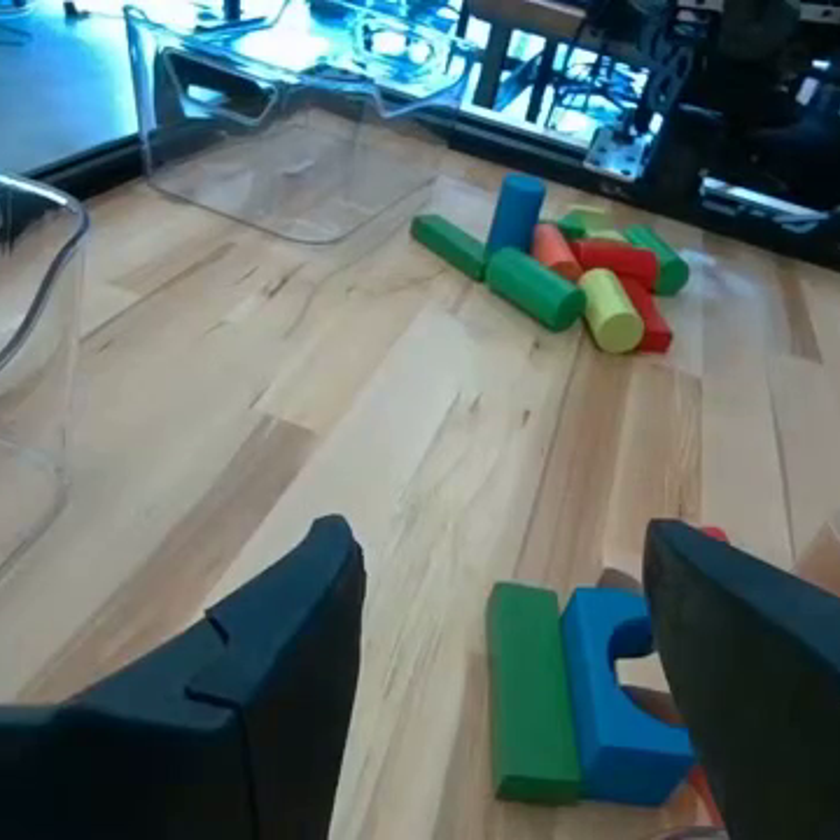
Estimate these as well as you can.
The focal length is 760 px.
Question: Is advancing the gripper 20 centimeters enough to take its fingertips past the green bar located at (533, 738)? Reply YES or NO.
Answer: YES

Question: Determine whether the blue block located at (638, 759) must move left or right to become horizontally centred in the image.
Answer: left

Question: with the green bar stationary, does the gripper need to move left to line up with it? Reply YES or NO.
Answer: NO

